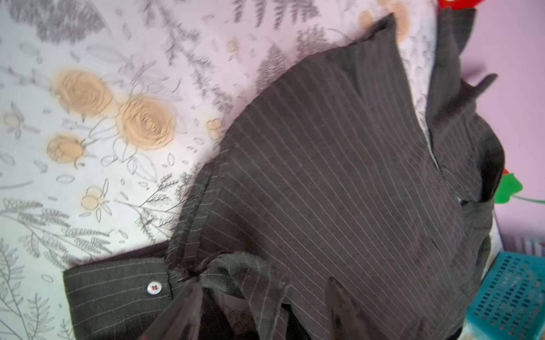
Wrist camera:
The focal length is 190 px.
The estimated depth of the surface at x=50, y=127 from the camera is 0.130 meters.
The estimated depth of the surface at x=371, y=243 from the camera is 0.280 meters.
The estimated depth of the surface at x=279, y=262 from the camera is 0.218 meters.
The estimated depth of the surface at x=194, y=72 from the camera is 0.157 meters.
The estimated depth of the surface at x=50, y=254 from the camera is 0.141 meters.
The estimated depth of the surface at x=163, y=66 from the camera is 0.148 meters.
